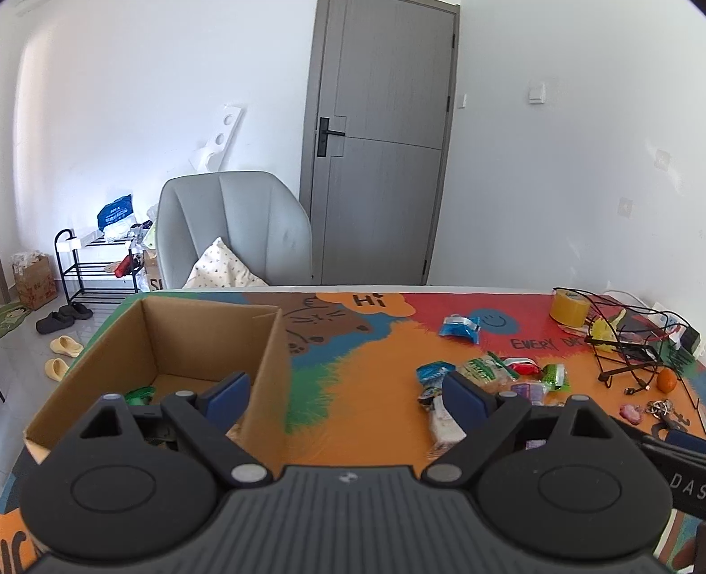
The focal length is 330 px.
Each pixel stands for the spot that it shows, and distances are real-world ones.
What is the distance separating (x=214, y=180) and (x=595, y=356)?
1024 mm

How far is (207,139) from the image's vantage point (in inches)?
64.15

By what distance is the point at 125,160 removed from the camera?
1565 millimetres

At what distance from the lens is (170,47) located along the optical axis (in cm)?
133.9

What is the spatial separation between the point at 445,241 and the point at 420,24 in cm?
138.4

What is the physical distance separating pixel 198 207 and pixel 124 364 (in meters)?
0.677

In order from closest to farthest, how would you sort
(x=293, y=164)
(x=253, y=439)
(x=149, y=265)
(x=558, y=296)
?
(x=253, y=439)
(x=558, y=296)
(x=149, y=265)
(x=293, y=164)

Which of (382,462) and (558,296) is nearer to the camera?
(382,462)

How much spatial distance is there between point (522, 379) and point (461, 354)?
0.093 meters

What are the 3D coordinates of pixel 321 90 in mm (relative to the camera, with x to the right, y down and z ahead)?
(-171, -1102, 1632)

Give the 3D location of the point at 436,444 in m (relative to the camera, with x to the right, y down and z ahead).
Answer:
(0.078, 0.145, 0.277)

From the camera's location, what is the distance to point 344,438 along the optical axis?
29.2 cm

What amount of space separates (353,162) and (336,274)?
70.6 centimetres

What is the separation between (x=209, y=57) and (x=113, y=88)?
0.640 metres

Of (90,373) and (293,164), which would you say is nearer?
(90,373)

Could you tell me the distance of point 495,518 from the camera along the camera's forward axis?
44mm

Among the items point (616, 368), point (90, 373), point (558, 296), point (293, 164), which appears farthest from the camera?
point (293, 164)

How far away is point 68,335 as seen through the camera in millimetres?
1376

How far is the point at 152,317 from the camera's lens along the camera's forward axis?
29.6cm

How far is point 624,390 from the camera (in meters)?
0.359

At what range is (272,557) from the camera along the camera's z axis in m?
0.037

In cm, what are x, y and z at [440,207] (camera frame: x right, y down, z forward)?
(54.8, -49.7, 200.8)

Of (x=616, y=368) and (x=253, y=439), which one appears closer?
(x=253, y=439)
